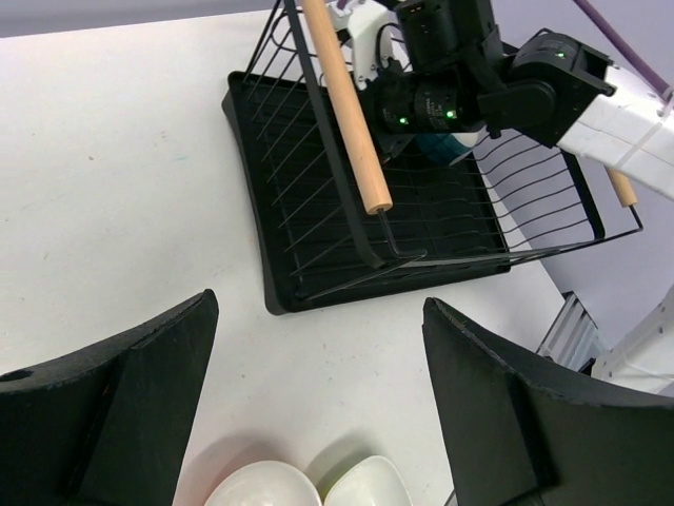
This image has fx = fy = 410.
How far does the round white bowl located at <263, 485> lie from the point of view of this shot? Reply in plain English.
Roughly 38.0 centimeters.
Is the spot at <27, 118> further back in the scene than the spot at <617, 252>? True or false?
false
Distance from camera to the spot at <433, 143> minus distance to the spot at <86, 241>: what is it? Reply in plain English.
By about 18.6 centimeters.
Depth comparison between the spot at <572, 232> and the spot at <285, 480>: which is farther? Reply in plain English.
The spot at <572, 232> is deeper.
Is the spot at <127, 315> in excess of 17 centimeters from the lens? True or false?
true
